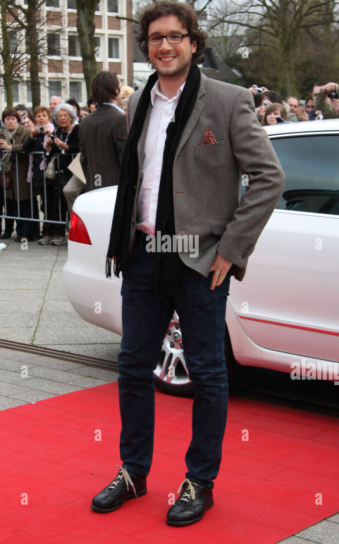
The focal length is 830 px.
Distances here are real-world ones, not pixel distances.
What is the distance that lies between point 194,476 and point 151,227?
1.04 m

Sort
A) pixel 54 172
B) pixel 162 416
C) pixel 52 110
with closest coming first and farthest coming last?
pixel 162 416
pixel 54 172
pixel 52 110

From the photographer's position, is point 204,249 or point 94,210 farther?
point 94,210

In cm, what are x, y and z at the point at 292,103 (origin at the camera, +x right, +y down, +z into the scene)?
(176, -240, 1186)

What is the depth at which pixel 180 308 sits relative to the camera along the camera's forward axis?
132 inches

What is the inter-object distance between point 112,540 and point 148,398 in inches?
23.4

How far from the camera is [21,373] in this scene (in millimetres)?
5804

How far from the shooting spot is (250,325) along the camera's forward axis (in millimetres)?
4778

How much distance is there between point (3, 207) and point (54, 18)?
1491cm

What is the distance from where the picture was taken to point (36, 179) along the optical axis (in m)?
11.9

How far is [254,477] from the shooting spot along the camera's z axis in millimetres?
3928

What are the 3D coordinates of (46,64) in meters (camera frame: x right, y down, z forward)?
(-4.27, -7.21, 28.79)

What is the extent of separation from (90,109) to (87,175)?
3.96m

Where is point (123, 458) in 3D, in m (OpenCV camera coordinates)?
(-0.20, 0.80, 3.57)

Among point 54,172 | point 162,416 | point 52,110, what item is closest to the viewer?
point 162,416

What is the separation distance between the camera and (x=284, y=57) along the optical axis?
96.6 feet

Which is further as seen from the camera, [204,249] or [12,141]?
[12,141]

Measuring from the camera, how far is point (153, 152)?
3373 mm

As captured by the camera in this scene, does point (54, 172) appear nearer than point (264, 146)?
No

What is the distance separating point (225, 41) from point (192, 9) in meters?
37.6

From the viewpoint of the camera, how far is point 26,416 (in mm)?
4840

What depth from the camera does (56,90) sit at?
52.6 m

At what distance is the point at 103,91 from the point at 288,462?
4.88 metres
